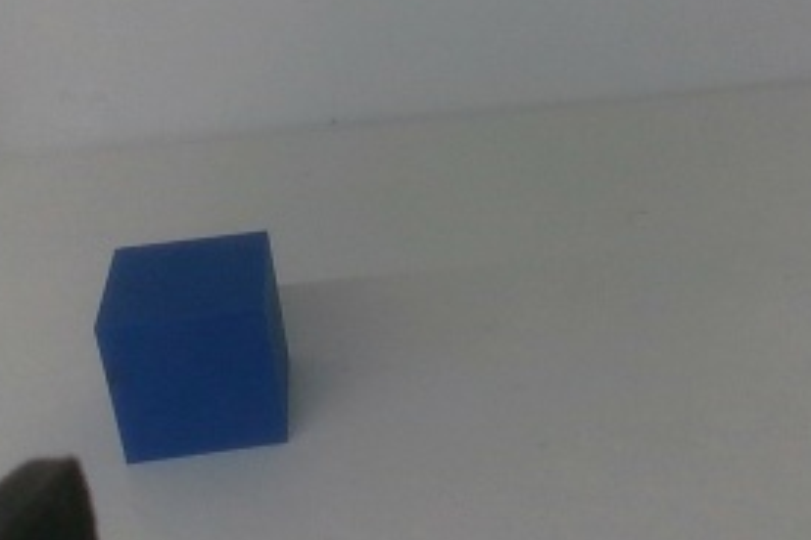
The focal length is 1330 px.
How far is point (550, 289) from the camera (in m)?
0.496
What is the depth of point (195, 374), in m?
0.406
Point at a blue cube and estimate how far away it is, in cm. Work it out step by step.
Position in the image: (195, 347)
Edge pixels: (178, 243), (206, 452)
Apparent span = sqrt((206 - 178)^2 + (452 - 243)^2) = 211 px
True span: about 6.8 cm
Distance from the camera = focal length * true span / apparent span = 1330 * 6.8 / 211 = 42.9 cm
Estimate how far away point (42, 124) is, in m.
0.639
